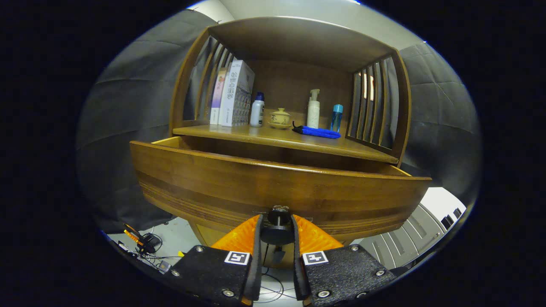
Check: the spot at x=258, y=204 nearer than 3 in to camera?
Nope.
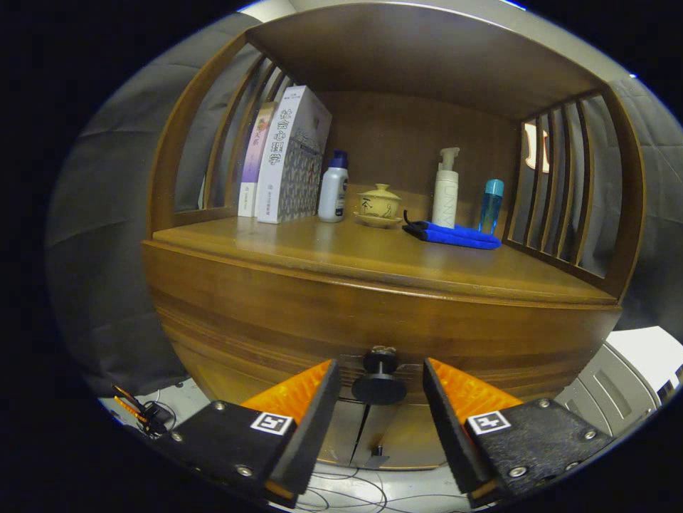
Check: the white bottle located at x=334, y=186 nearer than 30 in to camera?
Yep.
